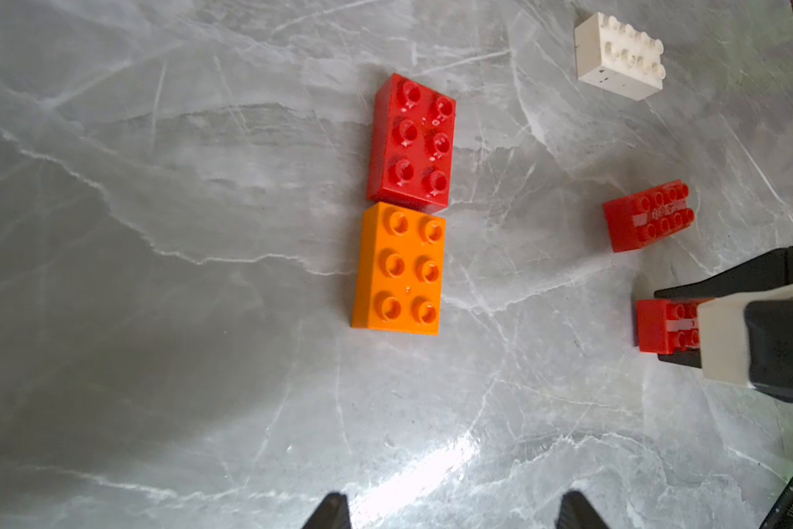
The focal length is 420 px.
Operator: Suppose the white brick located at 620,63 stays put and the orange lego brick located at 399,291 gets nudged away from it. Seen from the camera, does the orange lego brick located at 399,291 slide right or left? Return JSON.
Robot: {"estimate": "left"}
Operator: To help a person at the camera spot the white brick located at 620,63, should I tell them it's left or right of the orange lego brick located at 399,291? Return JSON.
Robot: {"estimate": "right"}
